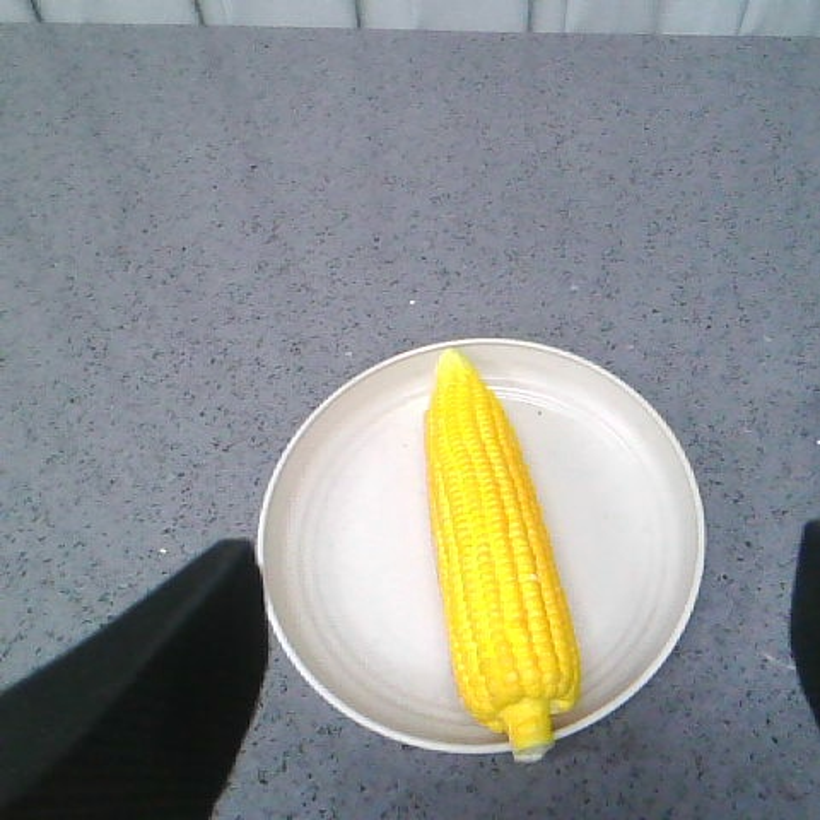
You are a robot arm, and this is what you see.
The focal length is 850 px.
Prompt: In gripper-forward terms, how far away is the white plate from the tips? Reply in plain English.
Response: Close to 9.5 in.

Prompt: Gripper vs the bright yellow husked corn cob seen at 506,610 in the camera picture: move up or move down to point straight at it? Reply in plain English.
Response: That's a move down.

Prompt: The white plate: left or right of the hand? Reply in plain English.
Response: Pretty sure it's left.

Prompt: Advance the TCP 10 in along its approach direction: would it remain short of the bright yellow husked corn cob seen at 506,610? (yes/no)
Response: No

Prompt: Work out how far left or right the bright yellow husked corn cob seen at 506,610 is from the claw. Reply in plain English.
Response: About 0.2 in left, I think.

